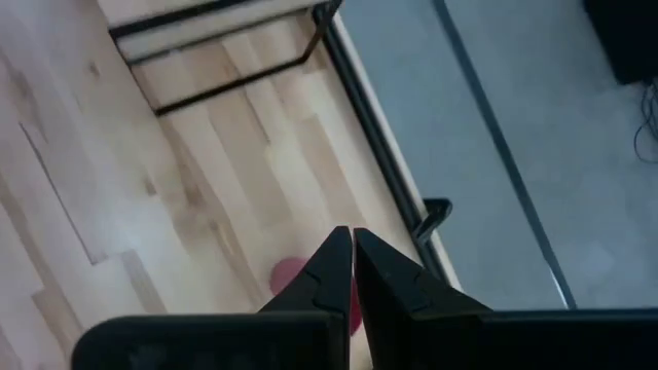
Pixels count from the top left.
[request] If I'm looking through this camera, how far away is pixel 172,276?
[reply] Approx. 37.8 cm
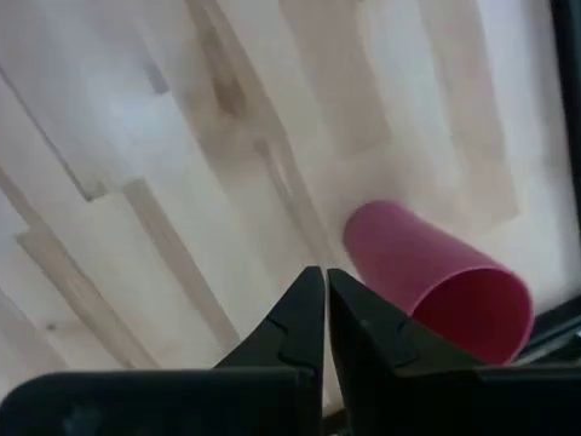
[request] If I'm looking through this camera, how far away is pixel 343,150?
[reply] Approx. 29.6 cm
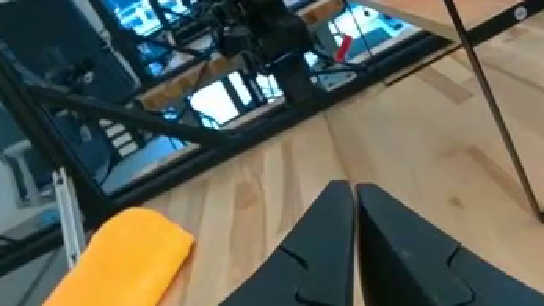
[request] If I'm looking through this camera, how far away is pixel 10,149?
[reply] Approx. 292.2 cm
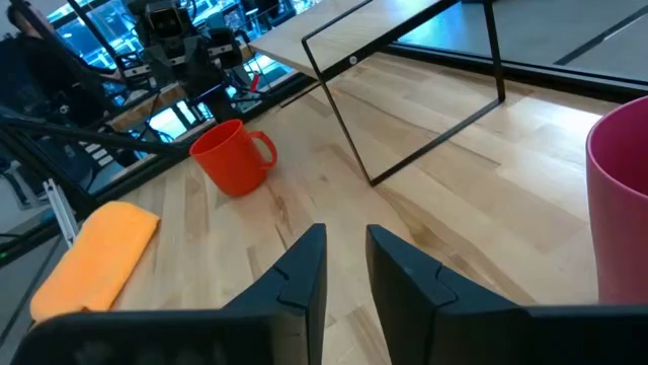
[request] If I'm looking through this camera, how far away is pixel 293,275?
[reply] Approx. 6.9 cm
